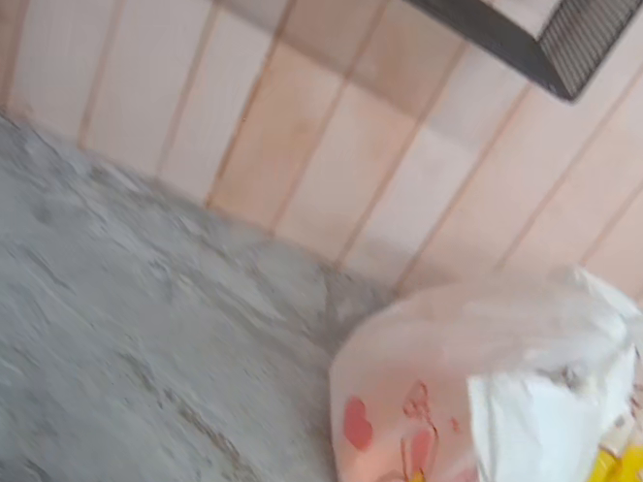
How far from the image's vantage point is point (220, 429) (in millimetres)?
422

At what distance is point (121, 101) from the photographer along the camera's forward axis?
53.1 cm

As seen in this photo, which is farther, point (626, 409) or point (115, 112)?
point (115, 112)

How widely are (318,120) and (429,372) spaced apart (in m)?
0.24

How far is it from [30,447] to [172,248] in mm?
189

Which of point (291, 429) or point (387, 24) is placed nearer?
point (291, 429)

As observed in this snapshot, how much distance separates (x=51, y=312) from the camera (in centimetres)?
43.2

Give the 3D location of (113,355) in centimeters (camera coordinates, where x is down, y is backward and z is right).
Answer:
(6.9, -42.7, -13.1)

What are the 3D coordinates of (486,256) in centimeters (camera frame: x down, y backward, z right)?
(1.5, -61.5, 16.0)

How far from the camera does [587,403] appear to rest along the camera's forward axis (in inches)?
11.56

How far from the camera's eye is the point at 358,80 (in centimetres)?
51.6

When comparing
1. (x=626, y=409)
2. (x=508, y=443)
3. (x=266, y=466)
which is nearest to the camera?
(x=508, y=443)

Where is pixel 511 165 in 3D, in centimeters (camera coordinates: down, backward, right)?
(-6.1, -56.2, 16.8)

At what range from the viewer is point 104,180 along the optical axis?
1.785 ft

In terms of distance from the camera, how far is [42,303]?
0.43 meters

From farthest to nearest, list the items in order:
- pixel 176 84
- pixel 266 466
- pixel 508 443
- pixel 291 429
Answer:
pixel 176 84, pixel 291 429, pixel 266 466, pixel 508 443

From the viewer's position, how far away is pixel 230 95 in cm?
52.6

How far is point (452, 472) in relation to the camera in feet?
1.18

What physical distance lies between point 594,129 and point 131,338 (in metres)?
0.41

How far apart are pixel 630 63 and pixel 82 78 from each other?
1.429 feet

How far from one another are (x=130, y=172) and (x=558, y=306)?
0.37 meters

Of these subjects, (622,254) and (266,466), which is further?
(622,254)

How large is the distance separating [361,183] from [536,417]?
325 mm
